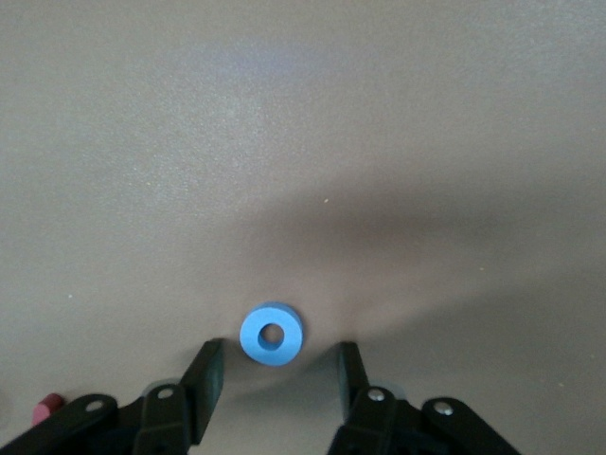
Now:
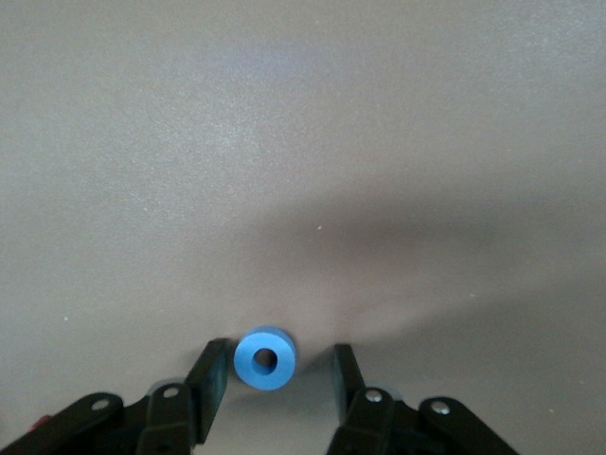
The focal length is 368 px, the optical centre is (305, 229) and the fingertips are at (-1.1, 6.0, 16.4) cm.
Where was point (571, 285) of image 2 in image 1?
[572, 277]
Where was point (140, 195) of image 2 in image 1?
[143, 170]
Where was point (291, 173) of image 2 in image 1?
[294, 165]
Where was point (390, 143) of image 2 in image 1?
[393, 136]
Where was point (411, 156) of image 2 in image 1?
[413, 151]
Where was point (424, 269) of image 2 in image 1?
[428, 262]
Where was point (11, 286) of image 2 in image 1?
[15, 263]
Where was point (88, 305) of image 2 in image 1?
[92, 283]
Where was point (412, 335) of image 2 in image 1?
[417, 328]
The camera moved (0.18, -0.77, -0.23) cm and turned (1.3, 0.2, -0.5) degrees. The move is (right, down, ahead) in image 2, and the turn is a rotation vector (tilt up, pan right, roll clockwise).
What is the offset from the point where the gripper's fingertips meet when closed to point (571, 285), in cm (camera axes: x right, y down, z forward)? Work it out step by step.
In image 1: (572, 277)
Lens distortion: small
With the camera's turn undone = (572, 277) rotated by (-1.3, -0.2, 0.5) degrees = (570, 288)
Parallax in y = 288 − 285 = 3 px, too small to triangulate
Estimated depth ≈ 14.7 cm
Right of the camera ≈ 10.8 cm
Down from the camera ≈ 2.3 cm
From the fingertips = (right, down, depth) − fingertips = (10.8, 2.3, 14.7) − (-1.1, 6.0, 16.4) = (11.9, -3.7, -1.7) cm
Would closing now pinch that exact spot? no
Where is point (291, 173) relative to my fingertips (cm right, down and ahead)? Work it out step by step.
In image 1: (294, 165)
Lens distortion: small
With the camera's turn undone = (294, 165) rotated by (-1.3, -0.2, 0.5) degrees = (293, 173)
Parallax in x = 293 − 291 = 2 px, too small to triangulate
Estimated depth ≈ 14.8 cm
Right of the camera = (x − centre x) × depth / focal length = (291 − 305) × 14.8 / 368 = -0.6 cm
Down from the camera = (y − centre y) × depth / focal length = (173 − 229) × 14.8 / 368 = -2.3 cm
From the fingertips = (right, down, depth) − fingertips = (-0.6, -2.3, 14.8) − (-1.1, 6.0, 16.4) = (0.5, -8.3, -1.6) cm
Would closing now pinch that exact spot? no
